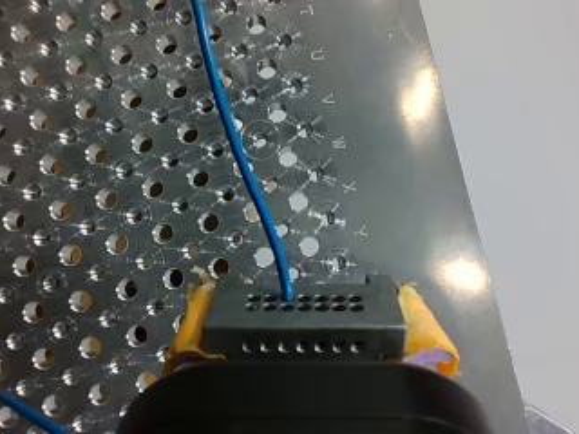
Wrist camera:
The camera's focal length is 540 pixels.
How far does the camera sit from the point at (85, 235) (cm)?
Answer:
23
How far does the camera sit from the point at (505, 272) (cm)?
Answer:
24
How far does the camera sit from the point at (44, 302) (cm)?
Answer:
23
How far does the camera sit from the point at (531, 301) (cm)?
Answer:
24
